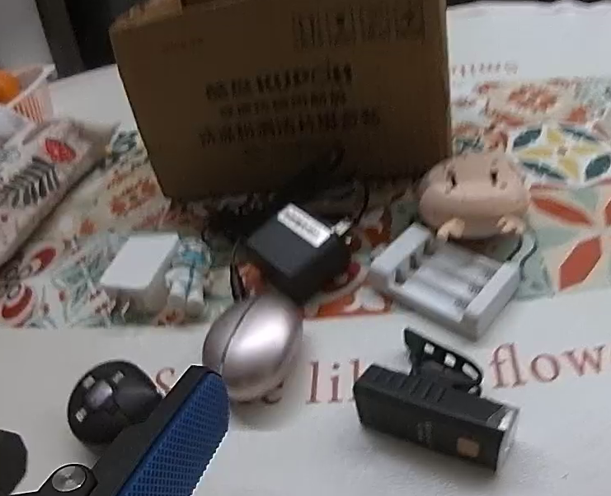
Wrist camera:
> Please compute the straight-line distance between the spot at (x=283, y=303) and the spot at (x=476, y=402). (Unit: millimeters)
around 113 millimeters
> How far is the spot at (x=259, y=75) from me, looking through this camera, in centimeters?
around 31.8 centimeters
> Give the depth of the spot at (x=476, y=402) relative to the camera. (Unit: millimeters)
around 193 millimeters
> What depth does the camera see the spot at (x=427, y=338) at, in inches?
around 9.4 inches
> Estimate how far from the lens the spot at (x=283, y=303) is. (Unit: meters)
around 0.265 meters
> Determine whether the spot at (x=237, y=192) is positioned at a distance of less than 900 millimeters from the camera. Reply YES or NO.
YES
